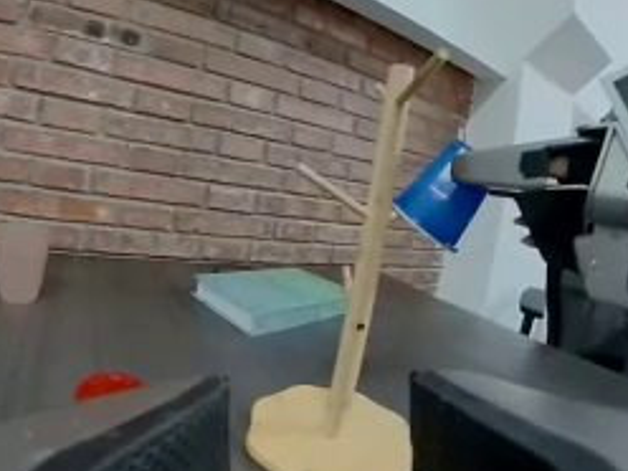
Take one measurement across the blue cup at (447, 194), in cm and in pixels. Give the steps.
Real size ~ 5.6 cm
Edge pixels: (422, 169), (473, 219)
Size in pixels = sqrt((473 - 422)**2 + (219 - 169)**2) = 71 px
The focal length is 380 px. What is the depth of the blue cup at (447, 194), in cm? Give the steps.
Depth = focal length * real size / size in pixels = 380 * 5.6 / 71 = 30.0 cm
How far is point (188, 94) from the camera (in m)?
0.777
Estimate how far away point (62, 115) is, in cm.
64.8
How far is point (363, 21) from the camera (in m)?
0.995
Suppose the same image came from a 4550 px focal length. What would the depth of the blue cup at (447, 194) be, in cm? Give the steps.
Depth = focal length * real size / size in pixels = 4550 * 5.6 / 71 = 358.9 cm
